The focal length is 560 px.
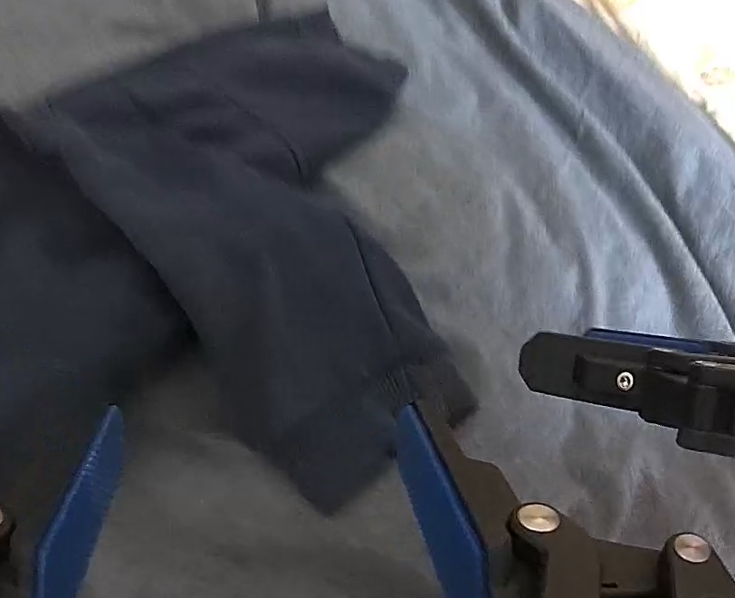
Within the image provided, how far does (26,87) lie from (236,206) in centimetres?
14.4

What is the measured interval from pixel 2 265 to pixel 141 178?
70mm

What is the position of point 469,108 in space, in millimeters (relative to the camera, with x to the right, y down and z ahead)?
(72, -127, 361)

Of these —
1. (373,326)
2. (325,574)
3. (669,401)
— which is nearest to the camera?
(669,401)

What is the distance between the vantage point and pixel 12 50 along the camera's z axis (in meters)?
0.25

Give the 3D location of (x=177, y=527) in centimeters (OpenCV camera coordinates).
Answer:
(-6.5, 8.3, 18.1)

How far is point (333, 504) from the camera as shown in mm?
207

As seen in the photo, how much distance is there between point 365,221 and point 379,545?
15.5cm

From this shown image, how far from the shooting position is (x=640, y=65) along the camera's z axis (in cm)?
40.7

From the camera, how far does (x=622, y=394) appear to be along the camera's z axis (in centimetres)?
13.7

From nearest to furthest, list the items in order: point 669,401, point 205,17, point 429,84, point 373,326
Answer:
point 669,401
point 373,326
point 205,17
point 429,84

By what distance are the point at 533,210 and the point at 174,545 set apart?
264 mm

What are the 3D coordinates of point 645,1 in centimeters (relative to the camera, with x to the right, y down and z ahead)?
(28.2, -27.3, 43.5)

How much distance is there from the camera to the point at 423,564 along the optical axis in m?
0.21

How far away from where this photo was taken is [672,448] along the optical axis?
0.898ft

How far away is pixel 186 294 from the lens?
7.94 inches

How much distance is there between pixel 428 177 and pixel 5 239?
22.2 centimetres

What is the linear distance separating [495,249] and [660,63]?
32.0 centimetres

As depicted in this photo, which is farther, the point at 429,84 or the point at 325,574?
the point at 429,84

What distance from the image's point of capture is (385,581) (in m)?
0.20

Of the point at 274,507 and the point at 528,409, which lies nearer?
the point at 274,507

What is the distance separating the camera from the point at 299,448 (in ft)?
0.66
